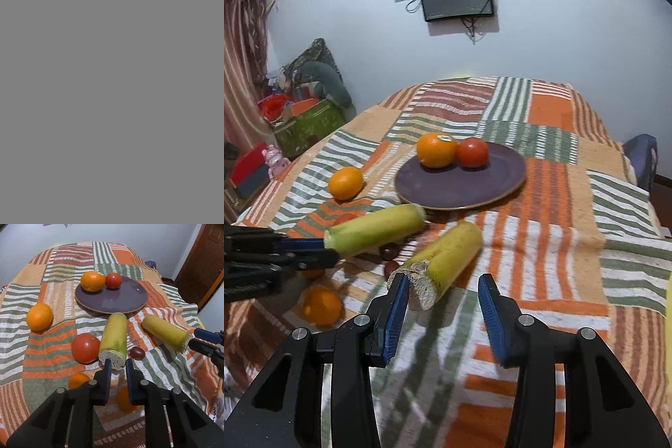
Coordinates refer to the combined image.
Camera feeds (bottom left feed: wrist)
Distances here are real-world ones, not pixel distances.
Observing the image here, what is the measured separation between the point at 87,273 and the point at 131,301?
141mm

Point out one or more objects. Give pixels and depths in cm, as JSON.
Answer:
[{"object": "grape", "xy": [137, 353], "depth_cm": 17.0}, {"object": "tomato", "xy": [113, 280], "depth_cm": 26.2}, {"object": "plate", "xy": [128, 305], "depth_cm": 25.0}]

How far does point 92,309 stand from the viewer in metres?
0.21

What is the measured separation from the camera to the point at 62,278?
0.31m

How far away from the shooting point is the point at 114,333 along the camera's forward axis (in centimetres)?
14.6

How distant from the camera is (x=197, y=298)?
53.53 inches

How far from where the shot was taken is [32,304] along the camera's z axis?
22.7 centimetres

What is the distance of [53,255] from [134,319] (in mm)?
436

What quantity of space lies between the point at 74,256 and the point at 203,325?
1442 millimetres

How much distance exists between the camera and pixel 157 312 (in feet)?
0.78

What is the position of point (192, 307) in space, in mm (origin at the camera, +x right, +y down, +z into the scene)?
(289, -105, 292)

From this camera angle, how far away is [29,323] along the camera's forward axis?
0.17 m

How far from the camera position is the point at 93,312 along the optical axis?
0.753ft

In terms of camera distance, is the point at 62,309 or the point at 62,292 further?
the point at 62,292

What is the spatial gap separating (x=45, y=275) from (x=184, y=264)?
2.26 metres

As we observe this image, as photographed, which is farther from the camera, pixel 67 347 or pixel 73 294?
pixel 73 294

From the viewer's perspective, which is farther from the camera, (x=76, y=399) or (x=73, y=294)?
(x=73, y=294)

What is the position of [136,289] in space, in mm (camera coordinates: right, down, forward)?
(73, -140, 288)
